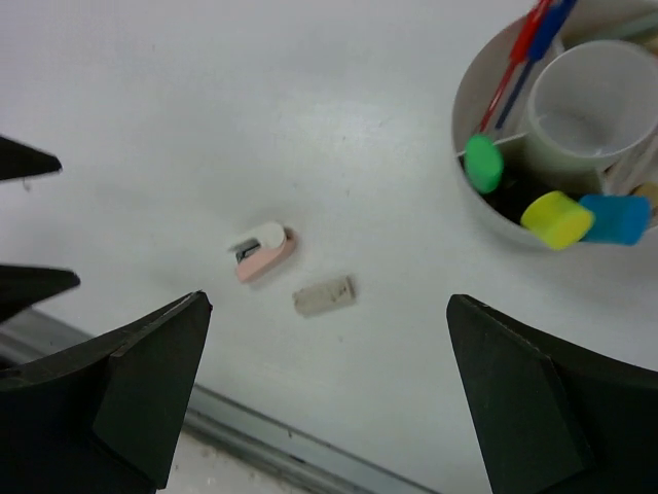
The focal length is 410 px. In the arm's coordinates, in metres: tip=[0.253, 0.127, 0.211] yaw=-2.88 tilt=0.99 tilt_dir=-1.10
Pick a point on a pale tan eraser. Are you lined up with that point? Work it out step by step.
Pale tan eraser: at (334, 293)
Spot straight below the gripper: (404, 292)
Error right in the picture ≈ -0.059 m
Error up in the picture ≈ -0.001 m
Picture right, in the arm's axes = (cos(yaw), sin(yaw)) = (cos(-2.88), sin(-2.88)) = (-0.966, -0.259)
Picture up, in the arm's axes = (-sin(yaw), cos(yaw)) = (0.259, -0.966)
Move = error right × picture right + error up × picture up = -0.059 × (-0.966, -0.259) + (-0.001) × (0.259, -0.966) = (0.057, 0.016) m
New position = tip + move = (0.253, 0.127) + (0.057, 0.016) = (0.310, 0.143) m
Length of the move = √(0.057² + 0.016²) = 0.059 m
Lined up (within 0.02 m)? 0.059 ≥ 0.02, so no
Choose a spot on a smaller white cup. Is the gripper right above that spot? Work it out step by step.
Smaller white cup: at (592, 102)
Spot straight below the gripper: (404, 292)
Error right in the picture ≈ 0.128 m
Error up in the picture ≈ 0.117 m
Picture right, in the arm's axes = (cos(yaw), sin(yaw)) = (cos(-2.88), sin(-2.88)) = (-0.966, -0.259)
Picture up, in the arm's axes = (-sin(yaw), cos(yaw)) = (0.259, -0.966)
Move = error right × picture right + error up × picture up = 0.128 × (-0.966, -0.259) + 0.117 × (0.259, -0.966) = (-0.093, -0.146) m
New position = tip + move = (0.253, 0.127) + (-0.093, -0.146) = (0.160, -0.019) m
Length of the move = √((-0.093)² + (-0.146)²) = 0.173 m
Lined up (within 0.02 m)? 0.173 ≥ 0.02, so no
